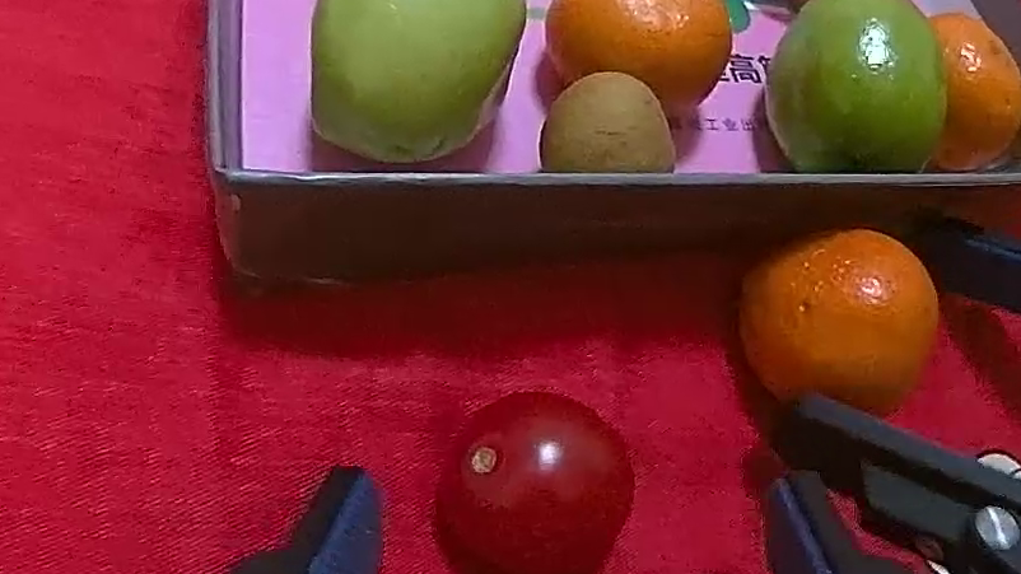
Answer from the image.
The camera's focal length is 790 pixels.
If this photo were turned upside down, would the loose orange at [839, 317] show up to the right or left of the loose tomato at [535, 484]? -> left
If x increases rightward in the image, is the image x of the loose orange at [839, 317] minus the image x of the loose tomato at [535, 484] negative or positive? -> positive
